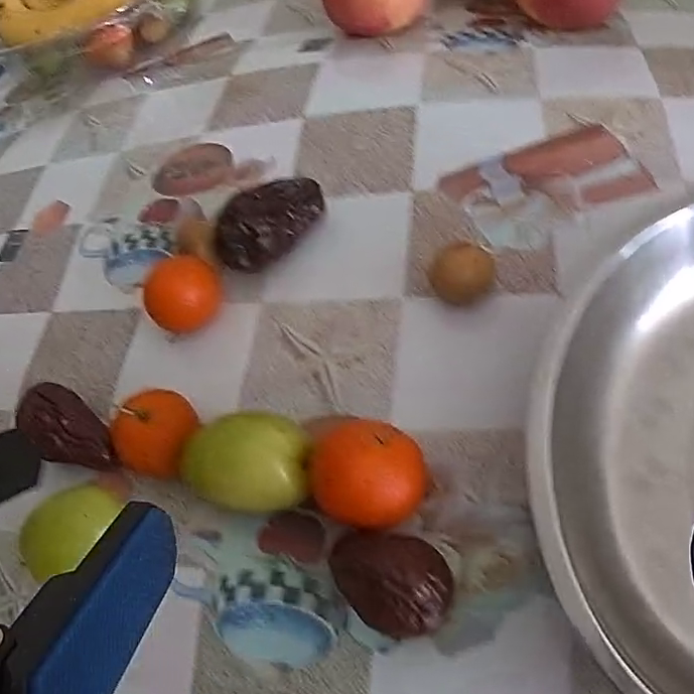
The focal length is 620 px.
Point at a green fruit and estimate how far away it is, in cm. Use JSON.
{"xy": [243, 459], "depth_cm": 19.5}
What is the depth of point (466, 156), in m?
0.29
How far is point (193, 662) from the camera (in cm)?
18.8
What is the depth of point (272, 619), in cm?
19.4
